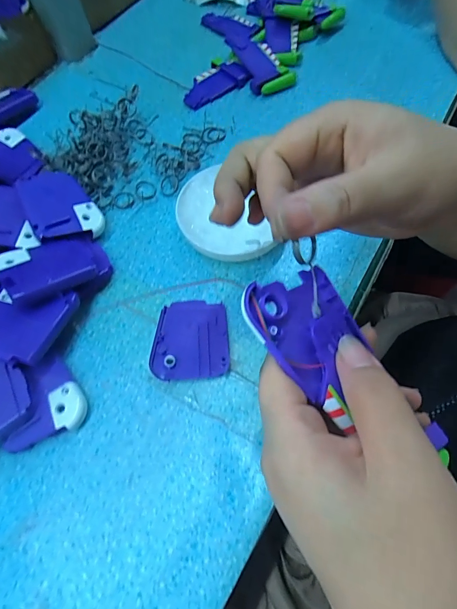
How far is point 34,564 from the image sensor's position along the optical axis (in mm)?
194

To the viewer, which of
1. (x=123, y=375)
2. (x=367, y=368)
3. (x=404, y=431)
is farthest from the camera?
(x=123, y=375)

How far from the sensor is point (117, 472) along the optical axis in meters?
0.214

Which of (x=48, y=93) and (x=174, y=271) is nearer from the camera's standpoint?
(x=174, y=271)

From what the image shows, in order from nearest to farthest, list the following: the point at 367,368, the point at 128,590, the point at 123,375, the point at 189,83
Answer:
the point at 367,368, the point at 128,590, the point at 123,375, the point at 189,83

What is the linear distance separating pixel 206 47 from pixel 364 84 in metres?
0.190

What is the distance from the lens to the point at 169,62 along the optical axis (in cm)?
39.5

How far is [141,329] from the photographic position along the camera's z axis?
252mm

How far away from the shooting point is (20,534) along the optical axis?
200 millimetres

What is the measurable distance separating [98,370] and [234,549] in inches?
5.52

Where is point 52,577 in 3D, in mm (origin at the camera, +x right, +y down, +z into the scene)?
(-99, 153, 192)

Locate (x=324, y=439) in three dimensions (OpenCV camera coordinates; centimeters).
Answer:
(3.6, 5.1, 12.9)

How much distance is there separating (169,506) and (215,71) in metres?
0.412

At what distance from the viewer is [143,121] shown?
0.347m

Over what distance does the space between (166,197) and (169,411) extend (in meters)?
0.185

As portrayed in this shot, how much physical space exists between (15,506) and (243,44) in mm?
463

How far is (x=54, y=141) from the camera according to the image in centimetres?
32.4

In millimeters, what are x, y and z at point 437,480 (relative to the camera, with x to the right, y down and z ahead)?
(71, 60, 117)

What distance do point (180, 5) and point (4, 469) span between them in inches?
22.14

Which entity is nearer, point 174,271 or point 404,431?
point 404,431

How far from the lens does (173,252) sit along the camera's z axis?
0.282m

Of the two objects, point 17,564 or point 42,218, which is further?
point 42,218

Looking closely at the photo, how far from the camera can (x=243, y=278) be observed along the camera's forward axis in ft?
0.881
